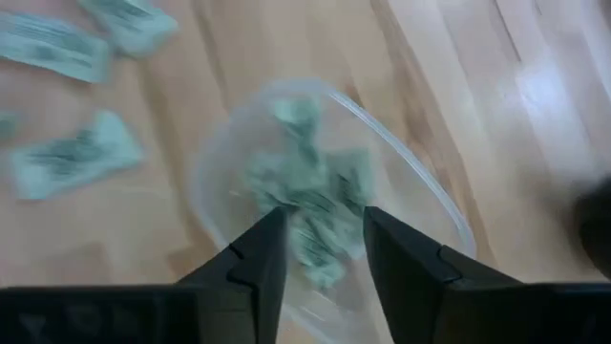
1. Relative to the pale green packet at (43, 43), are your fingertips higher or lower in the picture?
lower
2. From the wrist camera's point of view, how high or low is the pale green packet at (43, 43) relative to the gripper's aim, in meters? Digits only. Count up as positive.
+0.061
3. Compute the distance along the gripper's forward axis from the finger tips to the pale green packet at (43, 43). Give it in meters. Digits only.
0.089
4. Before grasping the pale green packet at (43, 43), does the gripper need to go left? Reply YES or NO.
YES
